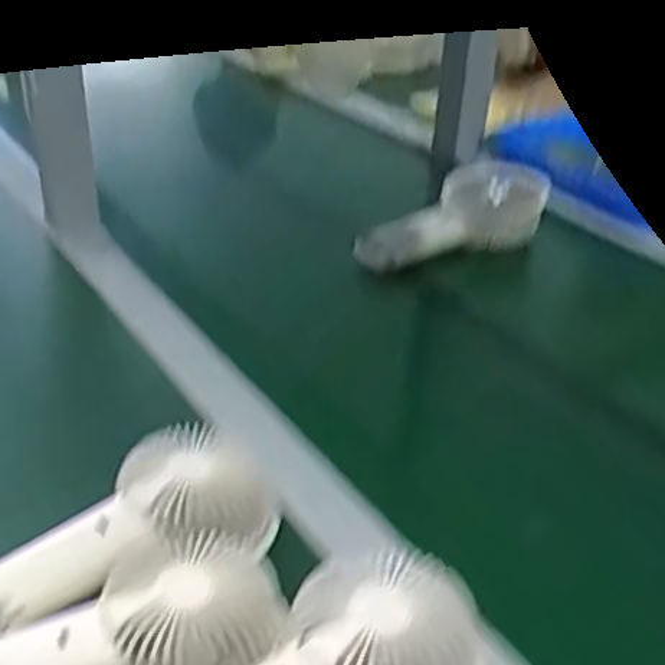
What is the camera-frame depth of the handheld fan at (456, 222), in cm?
80.1
